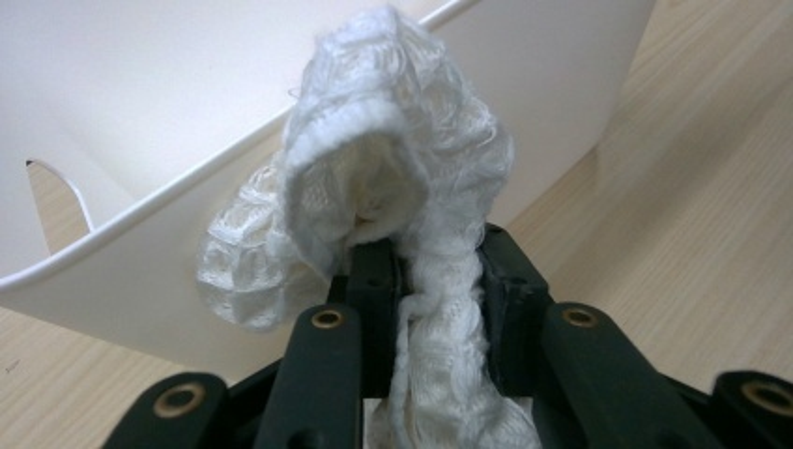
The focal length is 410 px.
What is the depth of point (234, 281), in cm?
9.3
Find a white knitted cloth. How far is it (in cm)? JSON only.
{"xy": [389, 167], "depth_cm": 7.9}
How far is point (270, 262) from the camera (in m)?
0.093
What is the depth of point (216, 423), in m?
0.055
